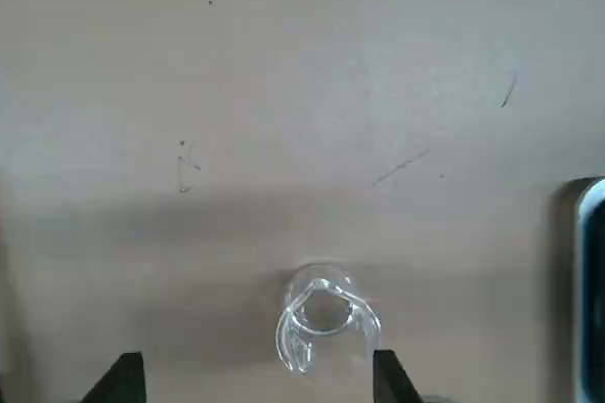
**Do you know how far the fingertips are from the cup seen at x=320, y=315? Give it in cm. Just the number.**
10.1

